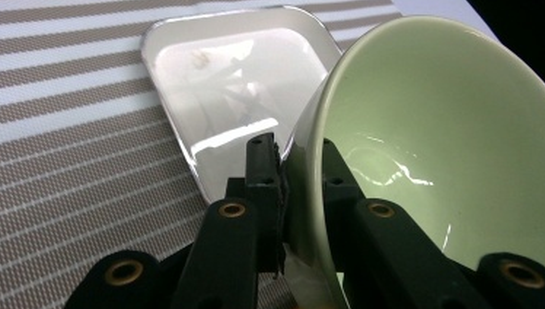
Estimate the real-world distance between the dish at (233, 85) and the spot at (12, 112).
approximately 133 mm
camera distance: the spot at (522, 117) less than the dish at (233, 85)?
yes
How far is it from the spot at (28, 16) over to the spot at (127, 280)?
approximately 219 mm
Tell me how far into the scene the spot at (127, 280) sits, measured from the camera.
approximately 55 mm
